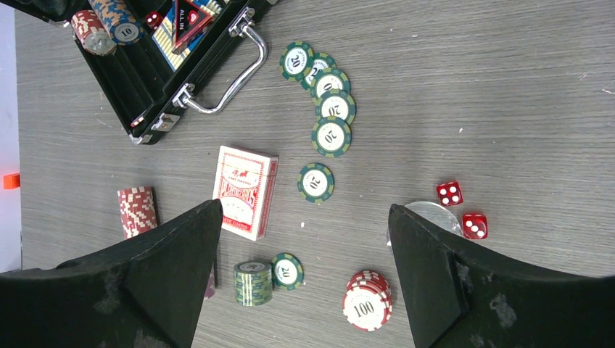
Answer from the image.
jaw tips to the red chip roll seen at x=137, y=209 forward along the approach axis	13.3 cm
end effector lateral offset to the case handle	Left: 6.6 cm
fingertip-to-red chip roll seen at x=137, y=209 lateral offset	Left: 21.4 cm
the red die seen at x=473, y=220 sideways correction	Right: 13.2 cm
